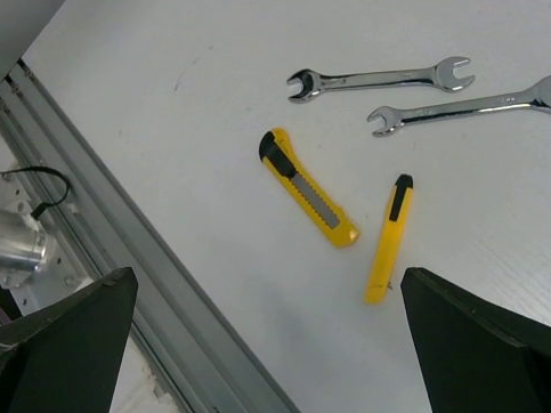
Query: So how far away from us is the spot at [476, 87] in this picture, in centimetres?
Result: 34.8 cm
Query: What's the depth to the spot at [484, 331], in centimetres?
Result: 9.3 cm
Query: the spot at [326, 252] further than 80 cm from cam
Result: No
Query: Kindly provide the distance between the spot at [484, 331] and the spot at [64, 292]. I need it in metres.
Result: 0.447 m
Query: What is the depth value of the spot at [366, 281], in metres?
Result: 0.343 m
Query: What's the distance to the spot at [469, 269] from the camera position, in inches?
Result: 12.4 in
